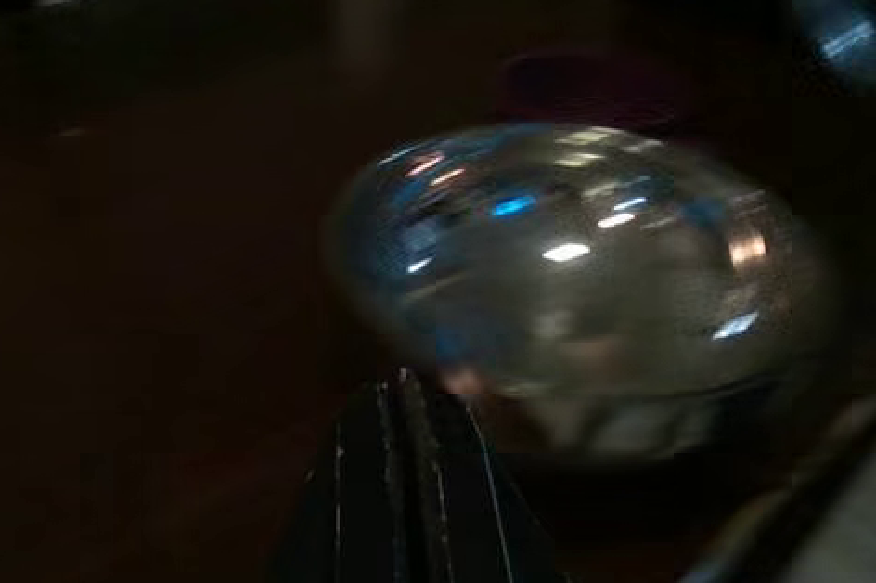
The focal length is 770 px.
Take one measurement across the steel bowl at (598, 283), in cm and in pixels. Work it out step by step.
Actual size ≈ 15.5 cm
Edge pixels: (396, 151), (773, 398)
Size in the image = √((773 - 396)² + (398 - 151)²) = 451 px
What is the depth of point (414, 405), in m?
0.095
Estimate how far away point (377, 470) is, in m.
0.085
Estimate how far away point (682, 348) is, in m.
0.246
